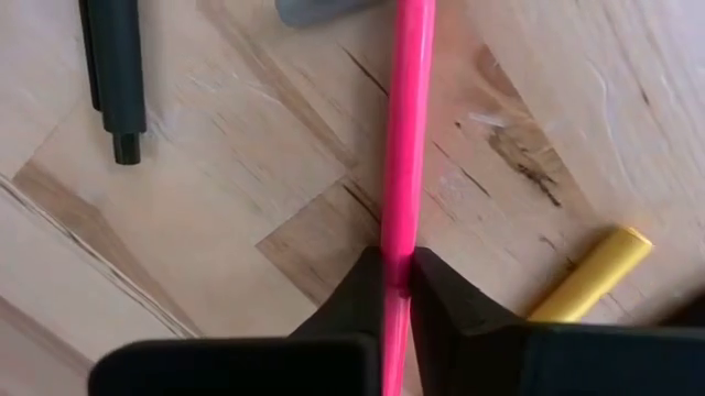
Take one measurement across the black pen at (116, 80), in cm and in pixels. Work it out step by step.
Physical span: about 1.3 cm
Opposite edges: (90, 84), (142, 78)
Span in pixels = sqrt((142 - 90)^2 + (84 - 78)^2) = 52 px
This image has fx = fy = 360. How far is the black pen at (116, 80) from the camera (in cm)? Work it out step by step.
Distance = focal length * physical span / span in pixels = 360 * 1.3 / 52 = 9.0 cm
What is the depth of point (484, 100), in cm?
9.0
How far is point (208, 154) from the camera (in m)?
0.099
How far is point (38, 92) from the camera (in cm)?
9.6
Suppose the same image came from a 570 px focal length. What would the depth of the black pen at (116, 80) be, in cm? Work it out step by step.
Distance = focal length * physical span / span in pixels = 570 * 1.3 / 52 = 14.2 cm
